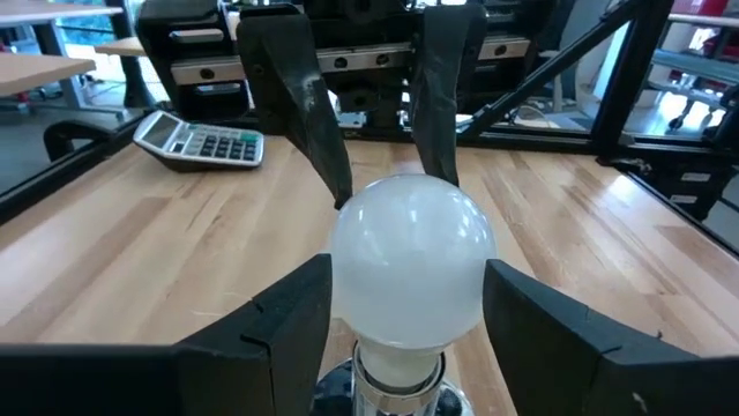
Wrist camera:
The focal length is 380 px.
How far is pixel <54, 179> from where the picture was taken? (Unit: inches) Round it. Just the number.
17
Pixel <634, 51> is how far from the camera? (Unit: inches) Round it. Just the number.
21
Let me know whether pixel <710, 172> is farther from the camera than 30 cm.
Yes.
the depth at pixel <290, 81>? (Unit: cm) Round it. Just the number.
15
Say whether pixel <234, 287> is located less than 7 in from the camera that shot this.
No.
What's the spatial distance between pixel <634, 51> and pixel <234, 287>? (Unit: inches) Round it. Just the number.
24
